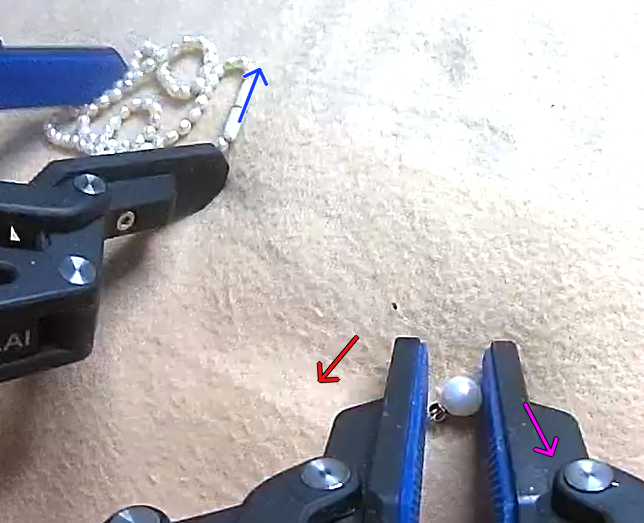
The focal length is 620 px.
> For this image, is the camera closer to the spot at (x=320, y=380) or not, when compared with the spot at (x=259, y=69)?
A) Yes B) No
A)
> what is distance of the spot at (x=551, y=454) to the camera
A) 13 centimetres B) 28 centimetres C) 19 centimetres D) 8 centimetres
D)
